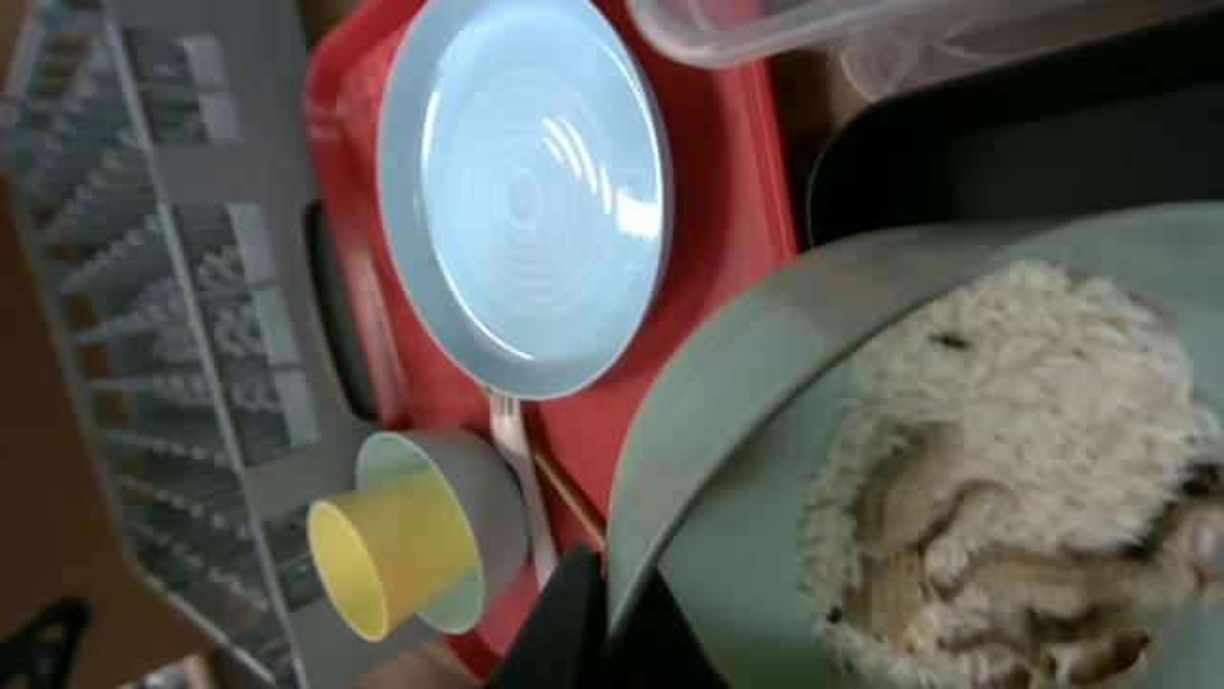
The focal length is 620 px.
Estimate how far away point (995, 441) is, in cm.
10.4
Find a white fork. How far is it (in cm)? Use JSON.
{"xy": [511, 443], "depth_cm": 32.9}
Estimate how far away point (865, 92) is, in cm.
18.8
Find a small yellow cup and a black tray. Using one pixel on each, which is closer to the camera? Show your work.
Small yellow cup: at (393, 546), depth ≈ 30.1 cm
Black tray: at (1077, 133), depth ≈ 15.9 cm
Compare the depths: 15.9 < 30.1
Closer: black tray
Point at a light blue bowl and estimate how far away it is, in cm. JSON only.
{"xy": [524, 165], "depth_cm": 28.4}
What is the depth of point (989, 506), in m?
0.105
